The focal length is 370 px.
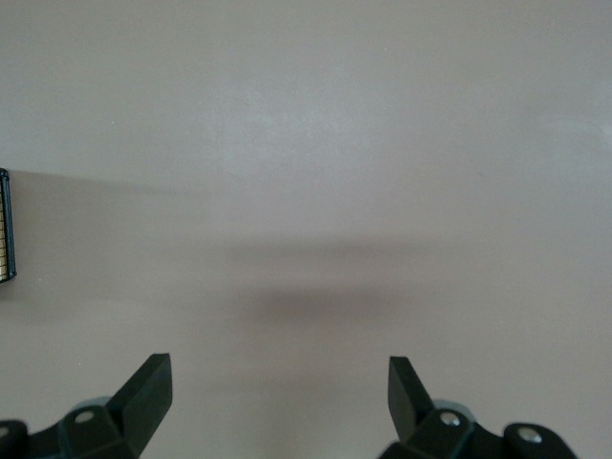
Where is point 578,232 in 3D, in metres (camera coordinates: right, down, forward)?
(0.404, 0.003, 0.549)

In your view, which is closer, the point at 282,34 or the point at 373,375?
the point at 282,34

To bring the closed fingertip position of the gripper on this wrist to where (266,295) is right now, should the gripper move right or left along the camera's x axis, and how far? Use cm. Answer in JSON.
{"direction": "left", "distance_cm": 5.2}

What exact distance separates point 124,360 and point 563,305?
675mm

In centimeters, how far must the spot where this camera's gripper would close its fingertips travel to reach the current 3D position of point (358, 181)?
39.9

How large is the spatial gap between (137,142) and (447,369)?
570 millimetres

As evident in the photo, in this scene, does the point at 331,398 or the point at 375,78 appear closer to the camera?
the point at 375,78

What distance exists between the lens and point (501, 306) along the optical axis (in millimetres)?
561

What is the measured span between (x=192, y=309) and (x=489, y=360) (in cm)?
46.1

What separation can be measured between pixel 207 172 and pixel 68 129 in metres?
0.201

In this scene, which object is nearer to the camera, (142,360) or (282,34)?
(282,34)

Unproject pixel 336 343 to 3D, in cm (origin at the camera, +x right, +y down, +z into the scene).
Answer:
(4.2, 17.1, 56.1)

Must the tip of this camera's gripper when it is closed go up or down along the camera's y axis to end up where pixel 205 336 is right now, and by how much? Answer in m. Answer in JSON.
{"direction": "down", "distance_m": 0.098}

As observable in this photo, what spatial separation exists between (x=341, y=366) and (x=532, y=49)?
0.535 metres

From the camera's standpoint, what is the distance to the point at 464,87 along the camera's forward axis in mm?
519

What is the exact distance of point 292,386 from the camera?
567 millimetres

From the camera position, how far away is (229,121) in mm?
516

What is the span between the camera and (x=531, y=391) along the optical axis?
1.898 ft

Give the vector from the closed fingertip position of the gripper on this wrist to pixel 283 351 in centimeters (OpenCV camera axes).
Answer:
(-2.7, 12.3, 39.6)

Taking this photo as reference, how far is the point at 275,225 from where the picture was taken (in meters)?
0.536

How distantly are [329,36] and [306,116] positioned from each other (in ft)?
0.366

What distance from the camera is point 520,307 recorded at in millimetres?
562

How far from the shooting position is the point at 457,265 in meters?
0.551

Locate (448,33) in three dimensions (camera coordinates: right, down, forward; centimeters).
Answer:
(19.4, -27.4, 50.9)

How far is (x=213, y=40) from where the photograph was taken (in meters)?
0.503
